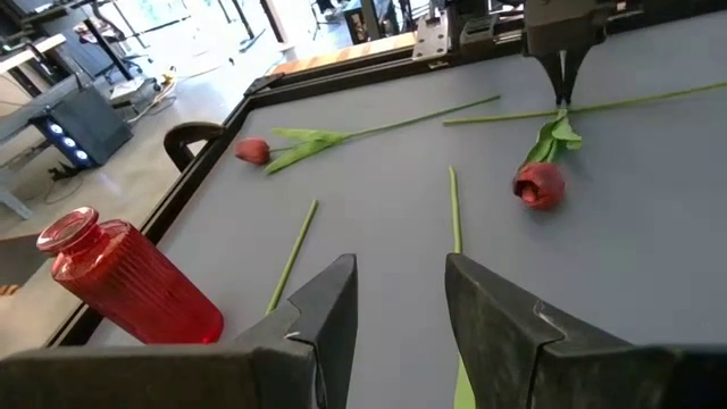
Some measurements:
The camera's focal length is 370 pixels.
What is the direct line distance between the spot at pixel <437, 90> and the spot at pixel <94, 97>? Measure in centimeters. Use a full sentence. Taking depth into account, the spot at pixel <437, 90> and the spot at pixel <94, 97> are 338.5 centimeters apart.
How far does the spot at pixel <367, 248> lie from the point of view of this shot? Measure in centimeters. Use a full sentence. Along the camera's viewing axis, the spot at pixel <367, 248> is 31.8 centimeters out.
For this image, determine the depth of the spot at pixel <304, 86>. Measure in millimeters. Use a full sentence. Seen from the camera, the spot at pixel <304, 86> lies at a depth of 583 millimeters.
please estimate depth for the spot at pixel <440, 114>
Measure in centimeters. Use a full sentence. The spot at pixel <440, 114> appears at a camera distance of 43.8 centimeters.
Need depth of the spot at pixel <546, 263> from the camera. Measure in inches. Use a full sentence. The spot at pixel <546, 263> lies at roughly 10.2 inches from the camera.
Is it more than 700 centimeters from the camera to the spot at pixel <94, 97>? nope
